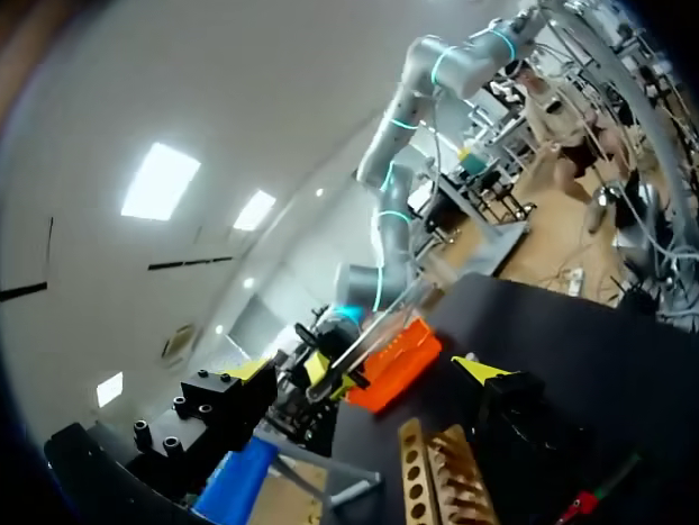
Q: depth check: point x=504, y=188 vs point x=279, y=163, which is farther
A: point x=279, y=163
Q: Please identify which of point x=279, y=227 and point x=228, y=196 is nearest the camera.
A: point x=228, y=196
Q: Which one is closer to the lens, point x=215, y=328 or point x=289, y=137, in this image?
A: point x=289, y=137
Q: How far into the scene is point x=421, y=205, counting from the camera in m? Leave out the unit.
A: 4.84
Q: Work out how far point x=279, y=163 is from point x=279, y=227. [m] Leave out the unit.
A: 1.55
